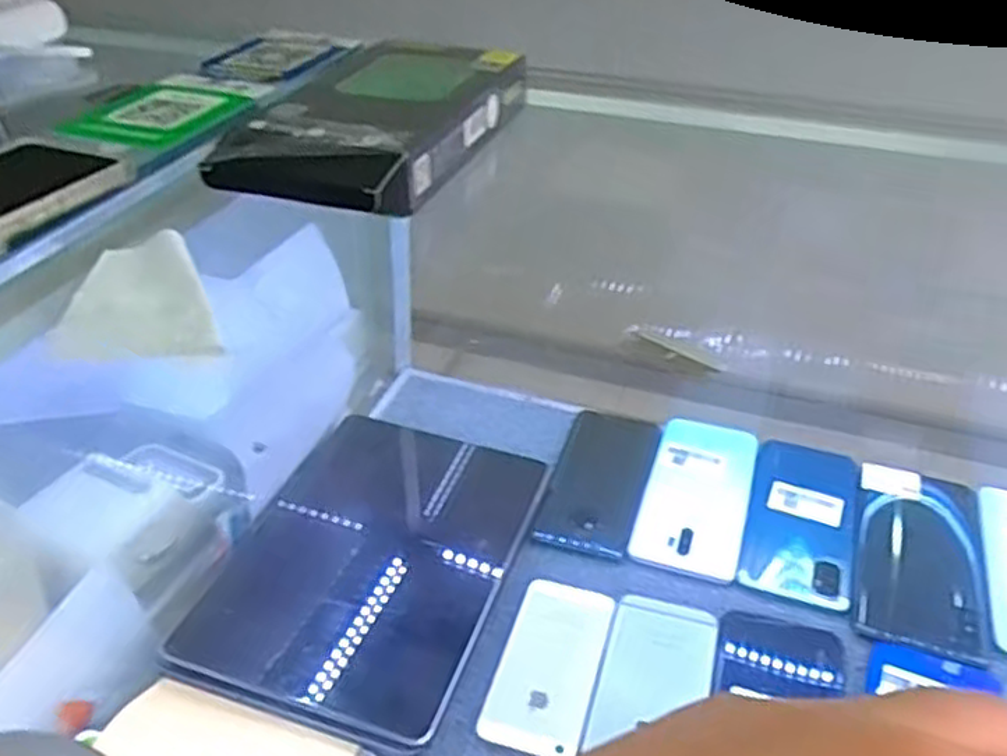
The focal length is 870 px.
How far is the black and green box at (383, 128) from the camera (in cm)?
47.7
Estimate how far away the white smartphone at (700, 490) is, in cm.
66.2
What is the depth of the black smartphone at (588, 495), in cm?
67.3
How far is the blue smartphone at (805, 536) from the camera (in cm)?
64.0
